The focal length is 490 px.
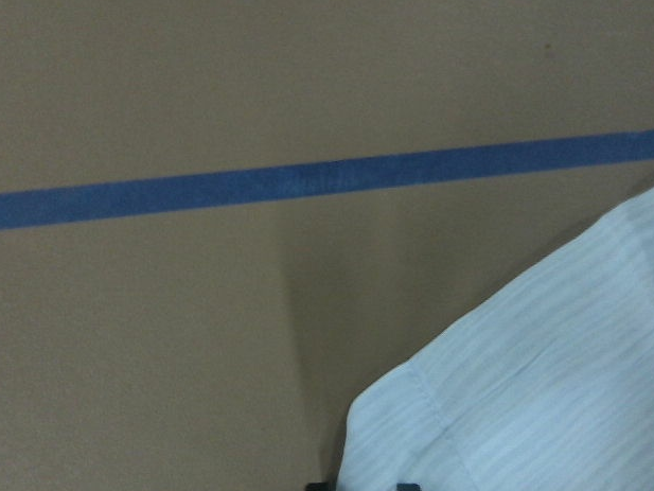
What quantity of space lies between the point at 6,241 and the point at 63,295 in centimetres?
2.1

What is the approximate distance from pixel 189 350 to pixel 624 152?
15.5 centimetres

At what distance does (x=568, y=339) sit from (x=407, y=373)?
5.7 centimetres

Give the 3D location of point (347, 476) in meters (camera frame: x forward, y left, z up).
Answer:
(0.156, -0.006, -0.073)

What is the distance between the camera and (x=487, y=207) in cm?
15.9

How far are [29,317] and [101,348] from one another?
2.2cm

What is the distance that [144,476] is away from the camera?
0.496 feet

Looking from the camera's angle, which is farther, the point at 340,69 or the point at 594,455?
the point at 594,455

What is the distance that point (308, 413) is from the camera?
0.16 m

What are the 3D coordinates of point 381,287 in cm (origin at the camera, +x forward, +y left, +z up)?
(15.6, -1.7, -1.3)

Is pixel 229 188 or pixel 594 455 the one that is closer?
pixel 229 188

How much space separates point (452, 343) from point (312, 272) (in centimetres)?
5.1

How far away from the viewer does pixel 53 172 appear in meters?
0.14

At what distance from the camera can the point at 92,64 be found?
0.451ft

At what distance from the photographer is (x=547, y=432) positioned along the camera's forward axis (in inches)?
6.56

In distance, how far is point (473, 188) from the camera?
0.516ft

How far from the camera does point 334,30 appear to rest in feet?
0.48

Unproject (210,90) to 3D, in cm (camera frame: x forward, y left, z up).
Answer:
(14.3, 3.4, 4.5)

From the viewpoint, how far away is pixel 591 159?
16.3cm

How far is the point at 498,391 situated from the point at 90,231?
5.40 inches
